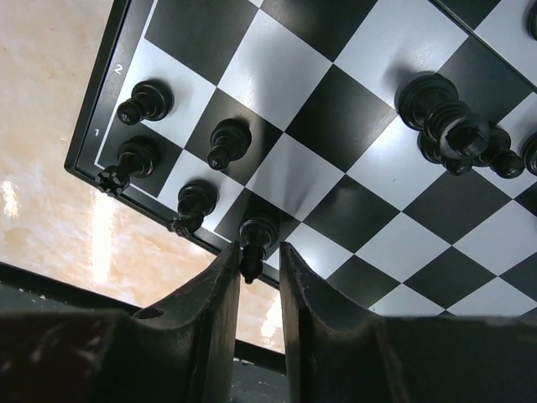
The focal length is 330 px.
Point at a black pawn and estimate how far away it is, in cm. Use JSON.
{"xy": [149, 102], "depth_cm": 12.4}
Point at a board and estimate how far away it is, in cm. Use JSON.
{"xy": [413, 238], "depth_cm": 15.2}
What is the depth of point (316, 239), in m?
0.16
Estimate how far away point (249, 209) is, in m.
0.15
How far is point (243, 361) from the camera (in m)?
0.25
